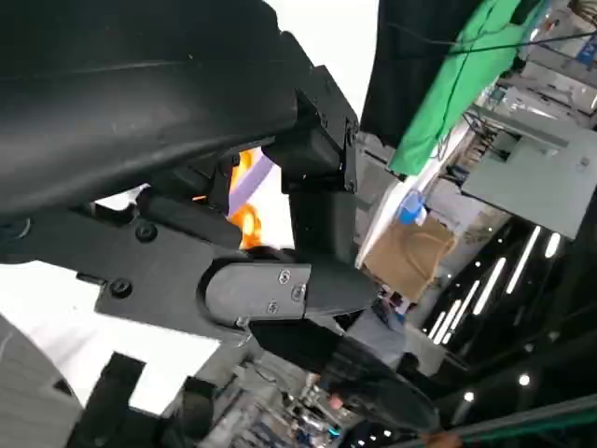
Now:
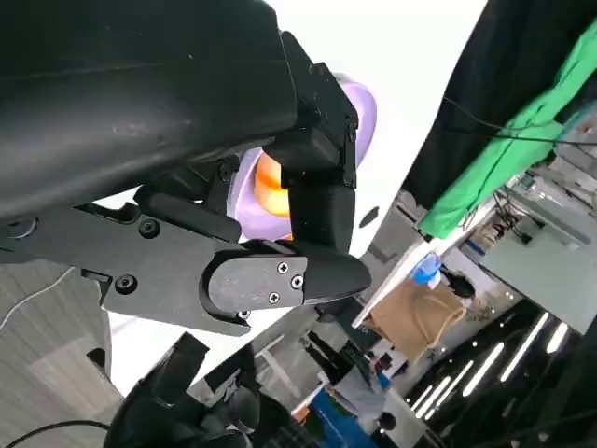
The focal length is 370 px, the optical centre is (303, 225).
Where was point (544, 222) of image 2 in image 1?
[519, 134]
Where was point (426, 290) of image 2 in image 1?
[415, 228]
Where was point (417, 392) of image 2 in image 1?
[432, 321]
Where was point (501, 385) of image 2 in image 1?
[508, 296]
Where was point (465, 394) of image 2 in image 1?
[476, 312]
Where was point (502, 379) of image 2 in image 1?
[508, 291]
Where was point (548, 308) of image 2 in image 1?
[537, 221]
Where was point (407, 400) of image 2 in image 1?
[424, 330]
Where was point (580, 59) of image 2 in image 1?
out of view
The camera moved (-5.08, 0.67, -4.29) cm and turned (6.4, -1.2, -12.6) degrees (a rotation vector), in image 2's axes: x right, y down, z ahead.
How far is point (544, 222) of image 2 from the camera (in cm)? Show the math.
Same point in image 1: (519, 134)
Lens distortion: small
Corrected for the turn = (519, 134) rotated by (-6.4, 1.2, 12.6) degrees = (537, 225)
Shift in x = 537 - 544 = -7 px, too small to triangulate
Depth: about 133.1 cm
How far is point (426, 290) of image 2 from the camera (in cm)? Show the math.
Same point in image 1: (415, 228)
Lens distortion: small
Corrected for the turn = (415, 228) rotated by (-6.4, 1.2, 12.6) degrees = (417, 295)
Shift in x = 417 - 426 = -9 px, too small to triangulate
Depth: about 136.5 cm
